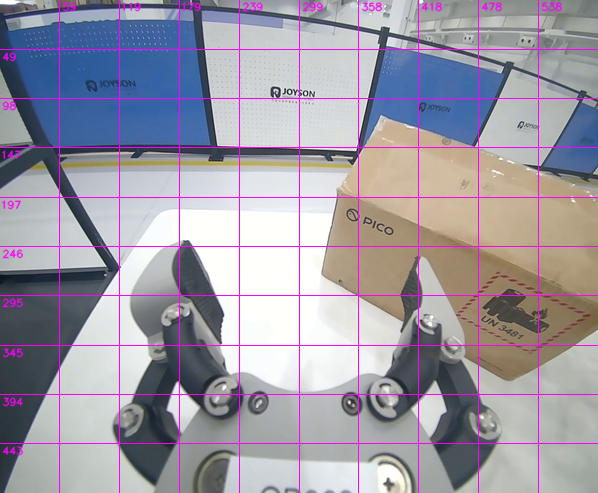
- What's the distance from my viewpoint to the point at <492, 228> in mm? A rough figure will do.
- 232mm
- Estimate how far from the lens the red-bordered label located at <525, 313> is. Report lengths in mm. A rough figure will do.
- 222mm
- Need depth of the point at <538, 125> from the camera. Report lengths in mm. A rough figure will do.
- 2498mm
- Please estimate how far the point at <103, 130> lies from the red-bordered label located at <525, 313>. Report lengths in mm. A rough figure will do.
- 2760mm
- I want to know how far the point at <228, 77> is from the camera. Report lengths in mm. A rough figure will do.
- 1788mm
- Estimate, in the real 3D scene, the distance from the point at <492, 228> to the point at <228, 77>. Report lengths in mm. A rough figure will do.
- 2245mm
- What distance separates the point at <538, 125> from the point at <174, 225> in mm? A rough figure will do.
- 4072mm
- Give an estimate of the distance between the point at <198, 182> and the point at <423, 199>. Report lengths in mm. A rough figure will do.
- 1951mm
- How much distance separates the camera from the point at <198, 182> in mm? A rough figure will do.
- 1843mm
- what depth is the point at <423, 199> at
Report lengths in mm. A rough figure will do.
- 258mm
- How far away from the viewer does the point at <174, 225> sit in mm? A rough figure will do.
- 452mm
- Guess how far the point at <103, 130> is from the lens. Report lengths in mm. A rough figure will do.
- 1817mm
